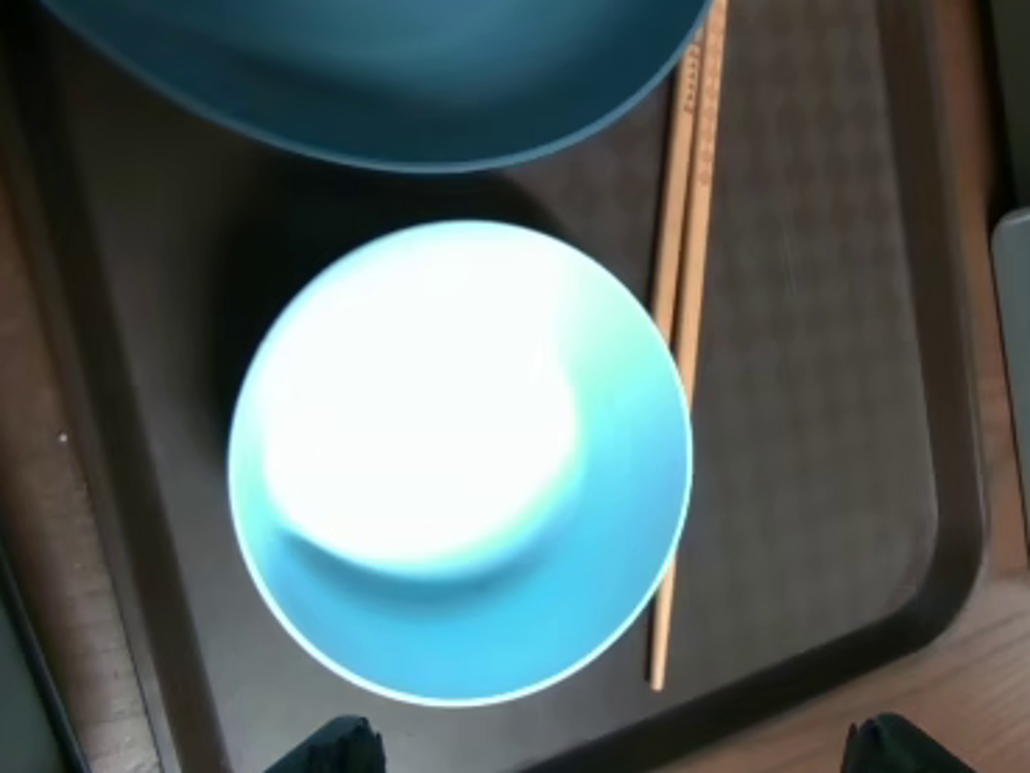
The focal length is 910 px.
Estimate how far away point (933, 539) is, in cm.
36.1
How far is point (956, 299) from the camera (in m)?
0.357
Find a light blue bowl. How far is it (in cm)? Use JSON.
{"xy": [464, 417], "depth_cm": 26.3}
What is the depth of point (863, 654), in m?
0.342
